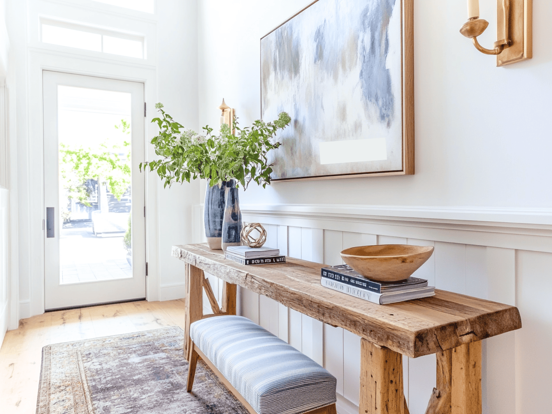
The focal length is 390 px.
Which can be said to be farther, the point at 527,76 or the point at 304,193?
the point at 304,193

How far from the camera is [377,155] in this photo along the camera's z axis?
1.49 meters

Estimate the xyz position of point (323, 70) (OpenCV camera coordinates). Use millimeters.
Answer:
(215, -619, 1762)

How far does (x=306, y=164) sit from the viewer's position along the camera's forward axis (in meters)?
1.89

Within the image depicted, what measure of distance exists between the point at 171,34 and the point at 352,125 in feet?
8.88

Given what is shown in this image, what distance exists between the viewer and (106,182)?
135 inches

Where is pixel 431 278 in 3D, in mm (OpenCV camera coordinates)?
(524, 242, 1312)

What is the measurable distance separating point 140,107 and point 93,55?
56 cm

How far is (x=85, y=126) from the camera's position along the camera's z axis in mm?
3375

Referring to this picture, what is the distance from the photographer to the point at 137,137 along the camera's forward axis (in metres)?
3.56

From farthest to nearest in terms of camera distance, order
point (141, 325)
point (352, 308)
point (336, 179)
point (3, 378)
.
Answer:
point (141, 325)
point (3, 378)
point (336, 179)
point (352, 308)

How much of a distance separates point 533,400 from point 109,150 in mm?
3415

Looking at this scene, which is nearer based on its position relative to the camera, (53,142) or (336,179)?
(336,179)

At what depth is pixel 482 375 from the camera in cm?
114

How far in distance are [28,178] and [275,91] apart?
2.23m

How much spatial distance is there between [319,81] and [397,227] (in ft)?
2.58

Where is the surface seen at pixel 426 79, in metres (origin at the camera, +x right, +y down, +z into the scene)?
(0.51, -0.43, 1.32)

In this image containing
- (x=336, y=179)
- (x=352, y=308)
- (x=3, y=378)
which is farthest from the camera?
(x=3, y=378)

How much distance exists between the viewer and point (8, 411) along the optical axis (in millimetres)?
1764

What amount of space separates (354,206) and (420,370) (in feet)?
2.12

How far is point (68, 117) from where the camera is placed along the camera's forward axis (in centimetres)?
332

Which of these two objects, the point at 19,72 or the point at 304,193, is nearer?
the point at 304,193

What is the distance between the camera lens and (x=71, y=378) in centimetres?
208
